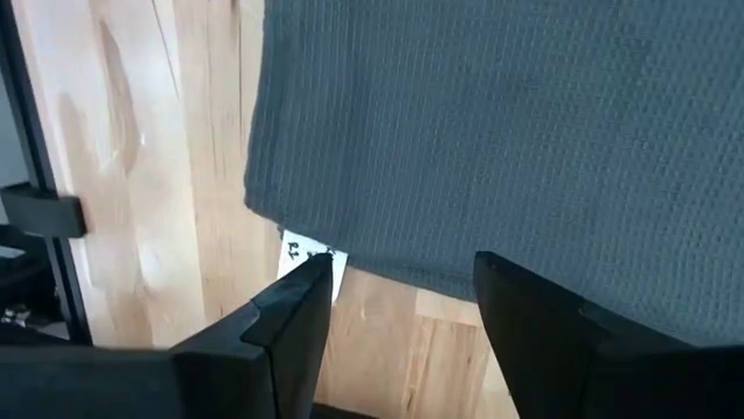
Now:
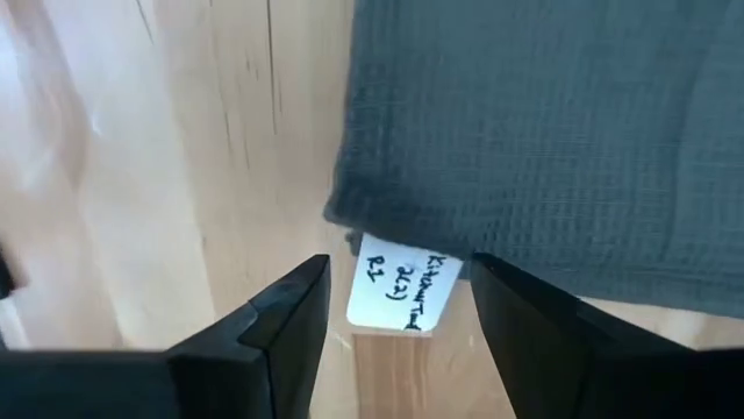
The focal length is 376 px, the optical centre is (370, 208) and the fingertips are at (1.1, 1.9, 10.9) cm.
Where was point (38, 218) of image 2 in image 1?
[105, 192]
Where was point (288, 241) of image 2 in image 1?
[243, 223]
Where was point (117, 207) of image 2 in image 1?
[149, 192]
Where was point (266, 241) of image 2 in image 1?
[231, 221]
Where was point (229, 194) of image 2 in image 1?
[213, 190]
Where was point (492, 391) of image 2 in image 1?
[380, 355]
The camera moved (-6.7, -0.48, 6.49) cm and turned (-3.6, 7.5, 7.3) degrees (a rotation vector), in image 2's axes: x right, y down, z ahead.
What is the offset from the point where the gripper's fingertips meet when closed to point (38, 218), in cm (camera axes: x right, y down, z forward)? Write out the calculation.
In image 1: (105, 192)
Lens distortion: small
Corrected for the turn = (105, 192) rotated by (3.6, -7.5, -7.3) degrees = (21, 206)
Disparity in x = 21 - 38 = -17 px
Pixels from centre = 21 - 370 = -349 px
Depth = (focal length × move right - pixels from centre × move ahead) / disparity = (376 × (-6.7) - (-349) × 6.49) / (-17) = (-2519.2 - (-2265.01)) / (-17) = -254.19 / (-17) = 15.0 cm
Right of the camera = (x - centre x) × depth / focal length = (38 - 370) × 15.0 / 376 = -13.2 cm
Down from the camera = (y - centre y) × depth / focal length = (218 - 208) × 15.0 / 376 = 0.4 cm
Offset = (right, down, depth) - fingertips = (-13.2, 0.4, 15.0) - (1.1, 1.9, 10.9) = (-14.3, -1.5, 4.1) cm
Is that point where the fingertips would close? no
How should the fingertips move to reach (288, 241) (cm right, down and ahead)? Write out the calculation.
In image 1: (243, 223)
Lens distortion: small
Corrected for the turn = (243, 223) rotated by (3.6, -7.5, -7.3) degrees = (187, 220)
Disparity in x = 187 - 288 = -101 px
Pixels from centre = 187 - 370 = -183 px
Depth = (focal length × move right - pixels from centre × move ahead) / disparity = (376 × (-6.7) - (-183) × 6.49) / (-101) = (-2519.2 - (-1187.67)) / (-101) = -1331.53 / (-101) = 13.2 cm
Right of the camera = (x - centre x) × depth / focal length = (288 - 370) × 13.2 / 376 = -2.9 cm
Down from the camera = (y - centre y) × depth / focal length = (241 - 208) × 13.2 / 376 = 1.2 cm
Offset = (right, down, depth) - fingertips = (-2.9, 1.2, 13.2) - (1.1, 1.9, 10.9) = (-4.0, -0.7, 2.3) cm
Is that point where the fingertips would close? no
